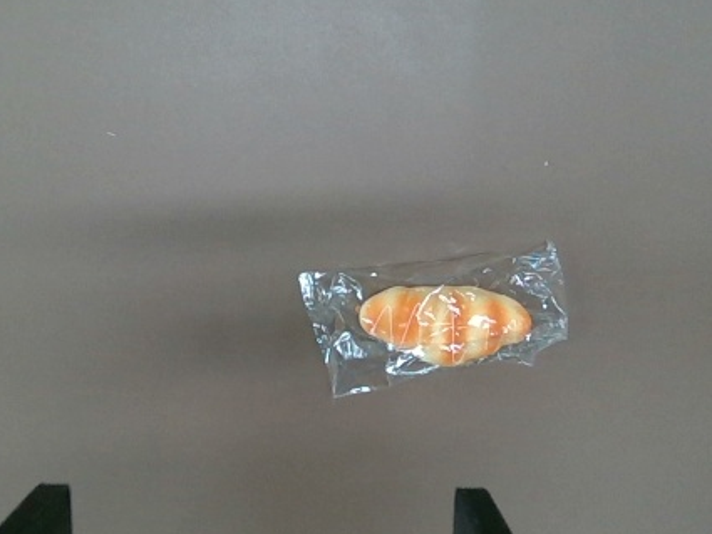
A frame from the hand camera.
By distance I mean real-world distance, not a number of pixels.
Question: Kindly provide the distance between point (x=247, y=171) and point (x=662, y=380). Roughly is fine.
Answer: About 39 centimetres

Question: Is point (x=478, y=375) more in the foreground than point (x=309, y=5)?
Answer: No

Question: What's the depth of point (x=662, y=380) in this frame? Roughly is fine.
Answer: About 57 centimetres

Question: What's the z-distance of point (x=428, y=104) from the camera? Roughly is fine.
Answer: About 50 centimetres

